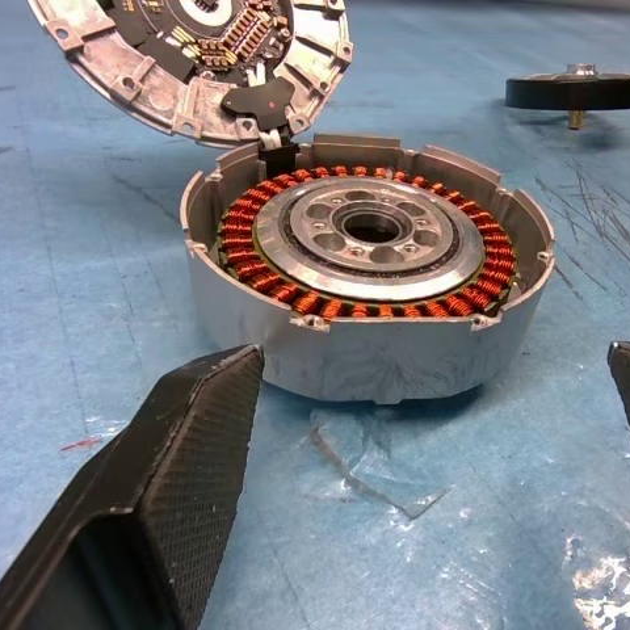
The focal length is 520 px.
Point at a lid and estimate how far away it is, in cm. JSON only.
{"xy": [223, 72], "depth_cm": 15.8}
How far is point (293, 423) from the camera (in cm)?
12.2
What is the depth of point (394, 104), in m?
0.30
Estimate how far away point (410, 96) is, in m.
0.32
